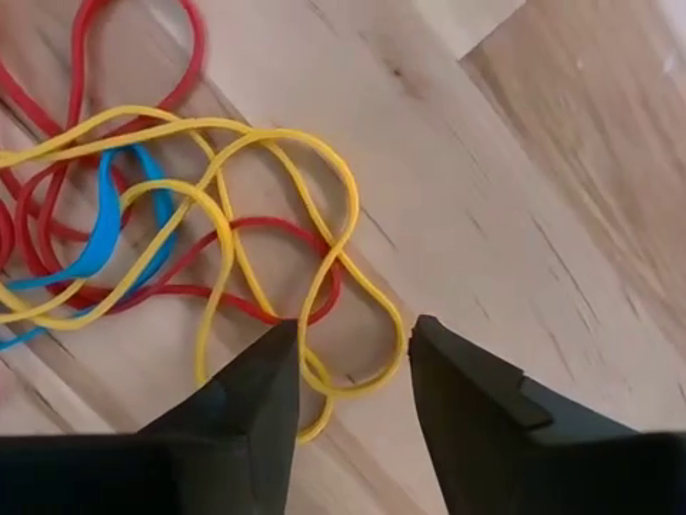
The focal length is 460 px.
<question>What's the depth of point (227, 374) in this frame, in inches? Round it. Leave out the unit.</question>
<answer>3</answer>
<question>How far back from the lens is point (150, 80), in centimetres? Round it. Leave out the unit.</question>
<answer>11</answer>
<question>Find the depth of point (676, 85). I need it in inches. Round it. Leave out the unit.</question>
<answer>4</answer>
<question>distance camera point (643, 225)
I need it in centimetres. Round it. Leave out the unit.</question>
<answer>11</answer>
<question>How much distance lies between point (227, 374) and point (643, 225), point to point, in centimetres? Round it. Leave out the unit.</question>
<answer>10</answer>
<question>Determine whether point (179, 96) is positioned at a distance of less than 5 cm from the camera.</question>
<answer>no</answer>
